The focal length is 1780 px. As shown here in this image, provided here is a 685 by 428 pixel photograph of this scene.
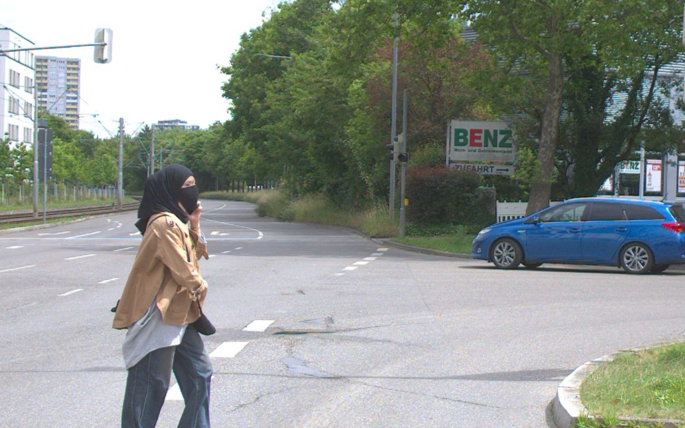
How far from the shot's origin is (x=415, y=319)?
20859mm

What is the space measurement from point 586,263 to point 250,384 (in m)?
21.3

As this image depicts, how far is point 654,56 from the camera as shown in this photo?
4346 centimetres

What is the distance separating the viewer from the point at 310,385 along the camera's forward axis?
46.0 ft

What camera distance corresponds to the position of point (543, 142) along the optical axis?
174ft

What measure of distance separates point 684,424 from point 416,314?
35.6 ft

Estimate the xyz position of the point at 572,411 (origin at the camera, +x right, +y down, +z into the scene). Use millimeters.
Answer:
(1501, 1282, 11578)

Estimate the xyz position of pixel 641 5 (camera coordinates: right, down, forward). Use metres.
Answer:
(7.04, -4.88, 41.69)

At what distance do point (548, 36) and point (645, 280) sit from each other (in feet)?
58.4

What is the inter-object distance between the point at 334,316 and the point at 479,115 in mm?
37635

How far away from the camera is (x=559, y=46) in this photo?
46347 millimetres

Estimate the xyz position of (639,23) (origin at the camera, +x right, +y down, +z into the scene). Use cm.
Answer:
(725, -463, 4322)

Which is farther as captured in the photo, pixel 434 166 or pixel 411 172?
pixel 411 172

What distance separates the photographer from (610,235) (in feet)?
111

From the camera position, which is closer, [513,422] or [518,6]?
[513,422]

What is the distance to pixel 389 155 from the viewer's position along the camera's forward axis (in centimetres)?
5946

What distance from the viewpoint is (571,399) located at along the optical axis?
40.5 ft

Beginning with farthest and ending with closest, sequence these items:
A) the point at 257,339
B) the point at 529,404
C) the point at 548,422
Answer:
the point at 257,339
the point at 529,404
the point at 548,422

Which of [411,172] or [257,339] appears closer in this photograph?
[257,339]

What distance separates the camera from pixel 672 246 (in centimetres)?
3343

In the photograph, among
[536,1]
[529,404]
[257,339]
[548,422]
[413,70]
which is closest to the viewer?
[548,422]

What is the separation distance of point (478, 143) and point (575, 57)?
29.1 ft

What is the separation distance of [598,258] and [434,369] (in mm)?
19444
